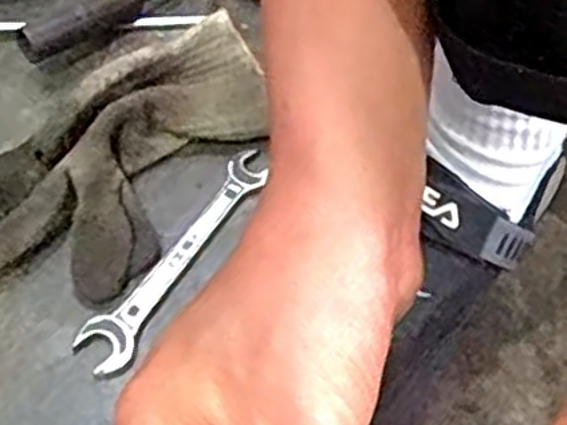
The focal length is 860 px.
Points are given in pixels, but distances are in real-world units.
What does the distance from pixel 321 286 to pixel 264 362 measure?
0.99 inches

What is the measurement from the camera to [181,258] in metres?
0.469

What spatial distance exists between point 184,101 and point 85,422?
18.3cm

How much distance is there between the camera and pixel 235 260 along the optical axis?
0.258 metres

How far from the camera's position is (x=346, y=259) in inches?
9.50

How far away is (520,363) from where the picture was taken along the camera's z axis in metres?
0.436

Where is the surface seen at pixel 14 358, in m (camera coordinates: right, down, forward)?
(-0.132, 0.070, 0.444)

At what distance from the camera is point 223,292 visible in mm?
251

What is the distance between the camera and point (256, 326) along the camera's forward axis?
0.786 ft

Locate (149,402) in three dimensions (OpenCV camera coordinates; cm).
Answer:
(-3.7, 5.3, 25.2)

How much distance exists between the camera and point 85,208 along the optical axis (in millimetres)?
466

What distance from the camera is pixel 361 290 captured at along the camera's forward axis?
0.793ft

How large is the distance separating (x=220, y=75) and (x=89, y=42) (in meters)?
0.087

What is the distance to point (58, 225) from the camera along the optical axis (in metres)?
0.471

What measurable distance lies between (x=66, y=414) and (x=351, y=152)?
0.246 metres

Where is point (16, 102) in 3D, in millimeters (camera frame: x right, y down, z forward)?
(-163, -69, 530)
